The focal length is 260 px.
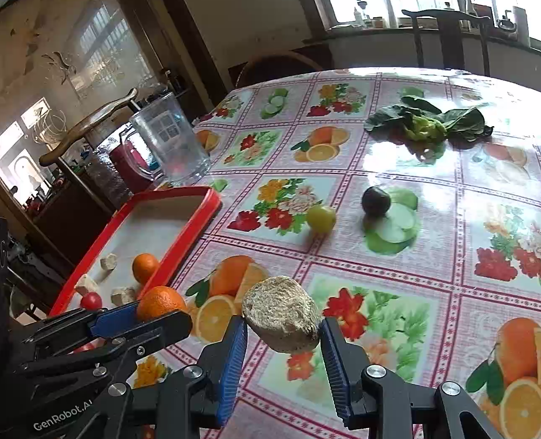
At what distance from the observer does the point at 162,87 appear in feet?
4.319

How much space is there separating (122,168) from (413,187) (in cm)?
57.0

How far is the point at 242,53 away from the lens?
1593 millimetres

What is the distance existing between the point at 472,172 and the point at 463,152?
0.129ft

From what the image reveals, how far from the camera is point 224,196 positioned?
340mm

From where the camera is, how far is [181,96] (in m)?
1.440

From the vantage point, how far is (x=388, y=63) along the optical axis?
116.0 centimetres

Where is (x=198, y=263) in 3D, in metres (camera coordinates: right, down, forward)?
(-0.076, 0.044, 0.262)

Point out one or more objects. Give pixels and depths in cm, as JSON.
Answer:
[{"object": "tan chunk", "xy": [282, 314], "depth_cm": 10.6}]

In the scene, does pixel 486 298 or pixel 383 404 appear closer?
pixel 383 404

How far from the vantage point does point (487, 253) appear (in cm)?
15.3

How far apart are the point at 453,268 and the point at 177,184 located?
0.408 meters

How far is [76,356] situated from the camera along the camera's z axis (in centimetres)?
8.5

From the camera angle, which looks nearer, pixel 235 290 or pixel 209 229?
pixel 235 290

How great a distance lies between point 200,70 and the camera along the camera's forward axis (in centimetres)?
159.0

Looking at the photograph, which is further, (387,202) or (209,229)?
(209,229)

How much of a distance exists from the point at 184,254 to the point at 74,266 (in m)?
1.184

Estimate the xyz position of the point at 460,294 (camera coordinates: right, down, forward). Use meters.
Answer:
(0.135, 0.049, 0.142)
